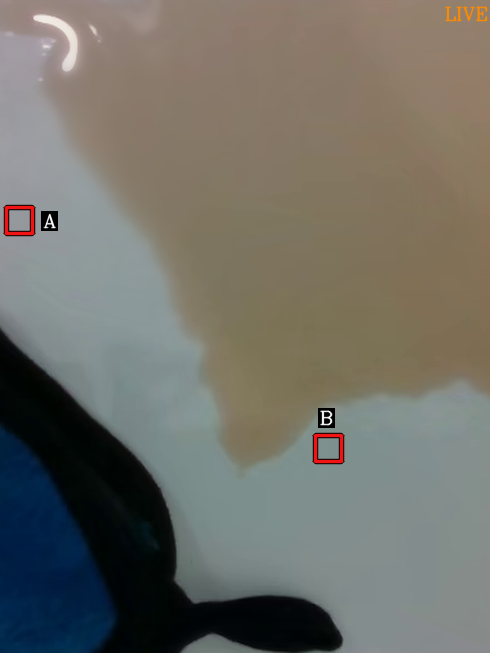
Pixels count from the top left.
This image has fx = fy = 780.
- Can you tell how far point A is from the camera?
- 17.6 centimeters.
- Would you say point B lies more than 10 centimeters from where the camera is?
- Yes.
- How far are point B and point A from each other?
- 8.9 centimeters.
